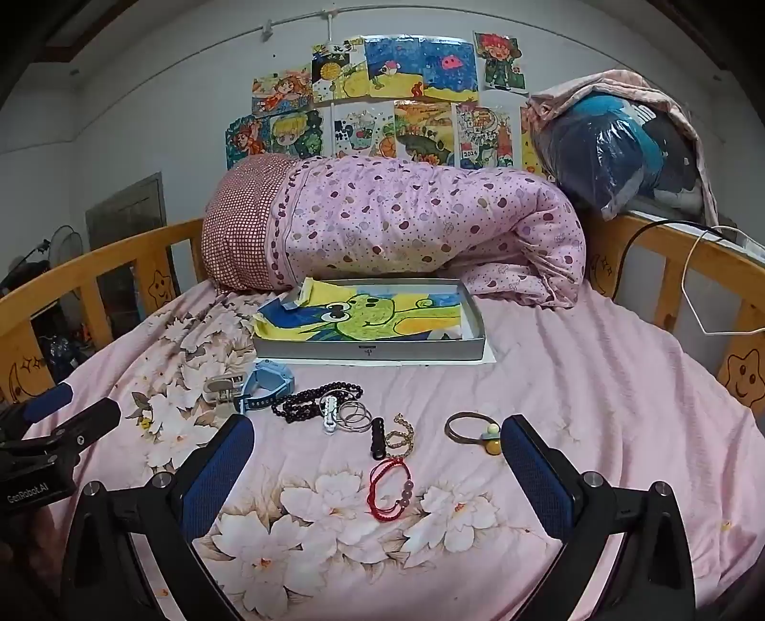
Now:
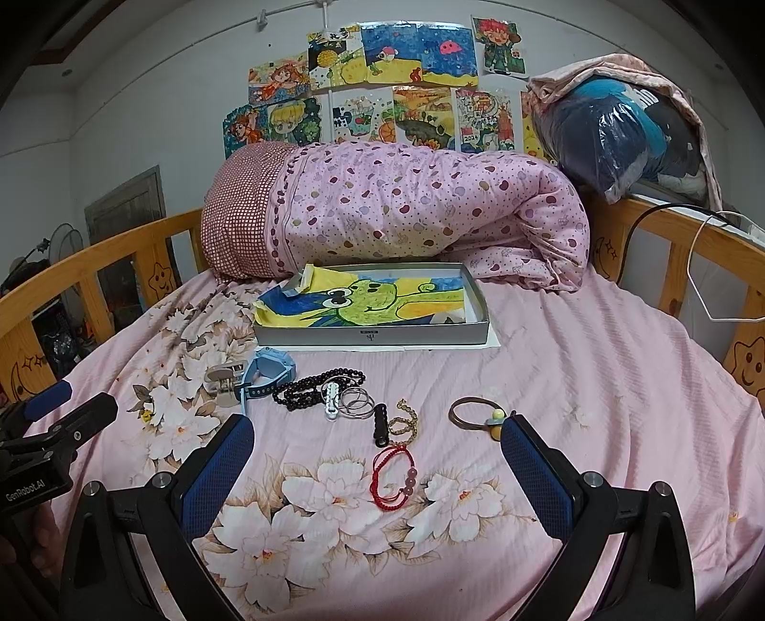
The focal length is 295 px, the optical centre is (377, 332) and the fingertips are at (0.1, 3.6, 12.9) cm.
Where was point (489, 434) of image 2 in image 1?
[484, 448]
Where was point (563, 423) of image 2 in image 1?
[556, 438]
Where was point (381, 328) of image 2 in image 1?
[379, 343]
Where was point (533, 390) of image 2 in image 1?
[527, 405]
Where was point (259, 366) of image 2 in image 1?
[259, 378]
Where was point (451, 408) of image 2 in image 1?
[447, 423]
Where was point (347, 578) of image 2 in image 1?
[344, 586]
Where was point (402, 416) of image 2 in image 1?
[399, 430]
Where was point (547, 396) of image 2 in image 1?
[541, 411]
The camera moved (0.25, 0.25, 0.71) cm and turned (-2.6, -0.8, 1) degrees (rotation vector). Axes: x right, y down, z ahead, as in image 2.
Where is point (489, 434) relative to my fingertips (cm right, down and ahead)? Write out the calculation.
Same point in image 1: (484, 448)
Lens distortion: too large to triangulate
Depth ≈ 25.2 cm
Right of the camera ≈ 10.6 cm
Down from the camera ≈ 9.6 cm
Offset = (right, down, depth) - fingertips = (10.6, 9.6, 25.2) - (0.1, 3.6, 12.9) = (10.5, 6.0, 12.3) cm
Would the fingertips close on that exact spot? no
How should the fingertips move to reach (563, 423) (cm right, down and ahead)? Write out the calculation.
Same point in image 1: (556, 438)
Lens distortion: too large to triangulate
Depth ≈ 23.4 cm
Right of the camera ≈ 18.1 cm
Down from the camera ≈ 8.8 cm
Offset = (right, down, depth) - fingertips = (18.1, 8.8, 23.4) - (0.1, 3.6, 12.9) = (18.0, 5.2, 10.5) cm
Would the fingertips close on that exact spot? no
